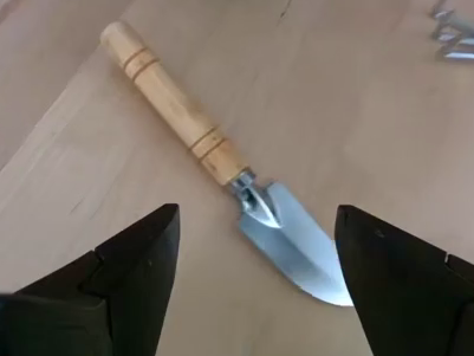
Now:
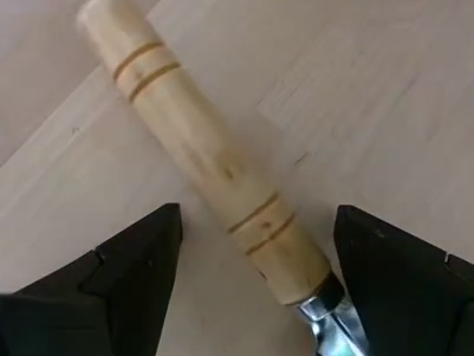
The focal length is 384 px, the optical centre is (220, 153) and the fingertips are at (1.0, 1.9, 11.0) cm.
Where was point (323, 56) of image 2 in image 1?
[202, 69]
